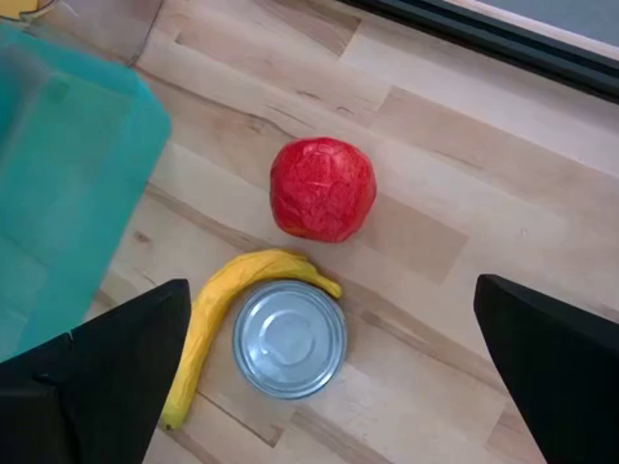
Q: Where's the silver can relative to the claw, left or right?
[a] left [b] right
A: a
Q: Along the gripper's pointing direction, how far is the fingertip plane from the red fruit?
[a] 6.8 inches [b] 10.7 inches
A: a
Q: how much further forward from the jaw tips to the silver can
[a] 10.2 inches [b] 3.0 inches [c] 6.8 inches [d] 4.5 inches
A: c
